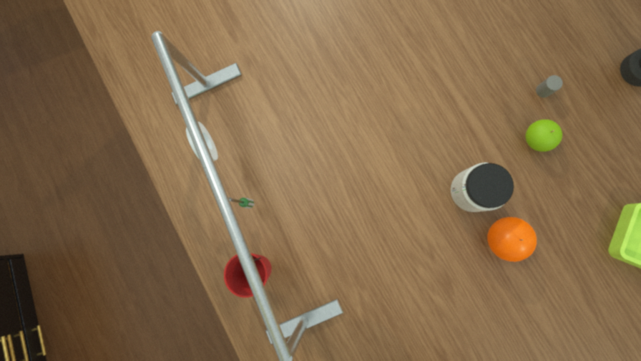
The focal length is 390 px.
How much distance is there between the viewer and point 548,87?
753mm

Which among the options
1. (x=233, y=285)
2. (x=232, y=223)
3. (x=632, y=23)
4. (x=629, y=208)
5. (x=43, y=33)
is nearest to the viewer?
(x=232, y=223)

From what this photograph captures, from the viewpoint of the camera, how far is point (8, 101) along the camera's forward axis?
1.815m

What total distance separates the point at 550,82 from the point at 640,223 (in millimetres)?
323

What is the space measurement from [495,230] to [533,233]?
64mm

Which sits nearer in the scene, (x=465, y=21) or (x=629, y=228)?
(x=629, y=228)

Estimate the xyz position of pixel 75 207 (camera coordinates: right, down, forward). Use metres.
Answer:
(-1.096, 0.120, 1.727)

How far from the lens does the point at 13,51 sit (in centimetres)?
184.4

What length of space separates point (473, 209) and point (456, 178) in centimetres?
7.2

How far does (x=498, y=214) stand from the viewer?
77.7 centimetres

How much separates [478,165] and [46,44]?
80.67 inches

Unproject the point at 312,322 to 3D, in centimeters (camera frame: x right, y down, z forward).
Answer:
(-1.5, 28.4, 77.1)

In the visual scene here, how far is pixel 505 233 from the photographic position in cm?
70.4

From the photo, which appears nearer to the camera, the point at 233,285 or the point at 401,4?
the point at 233,285

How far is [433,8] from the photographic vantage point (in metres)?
0.837

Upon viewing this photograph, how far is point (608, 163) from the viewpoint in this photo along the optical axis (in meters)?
0.770

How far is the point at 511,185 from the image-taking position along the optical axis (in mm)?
674

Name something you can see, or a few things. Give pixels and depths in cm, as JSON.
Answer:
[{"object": "cup", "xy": [239, 278], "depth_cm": 71.3}, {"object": "cylinder", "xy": [549, 86], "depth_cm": 75.3}, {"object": "jar", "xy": [482, 188], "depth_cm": 67.8}]
